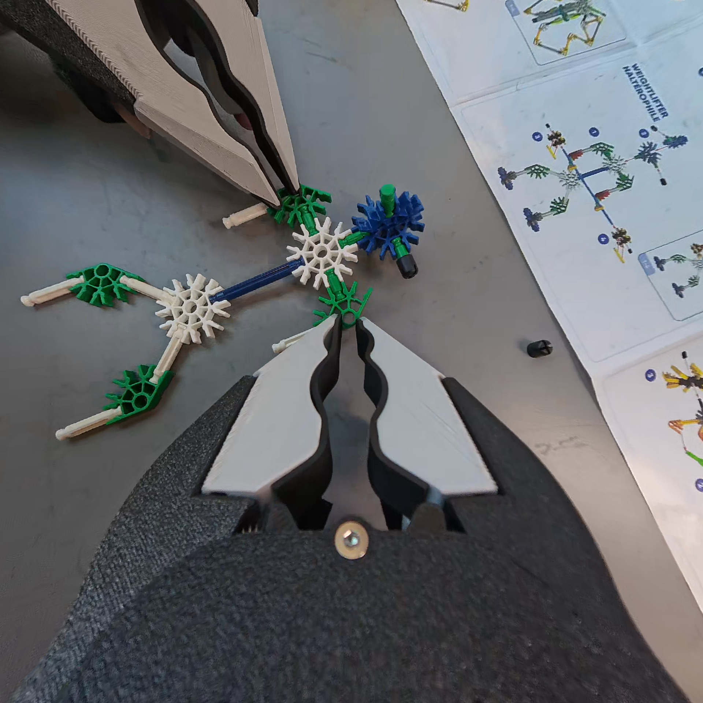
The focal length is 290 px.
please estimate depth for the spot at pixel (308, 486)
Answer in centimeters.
7.0
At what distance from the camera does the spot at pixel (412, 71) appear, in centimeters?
19.4
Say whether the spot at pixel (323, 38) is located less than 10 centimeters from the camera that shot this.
No
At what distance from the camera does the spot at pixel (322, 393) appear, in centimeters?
10.2
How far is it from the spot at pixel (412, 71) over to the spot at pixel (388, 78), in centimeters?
1.7
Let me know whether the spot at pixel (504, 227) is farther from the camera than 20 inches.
No
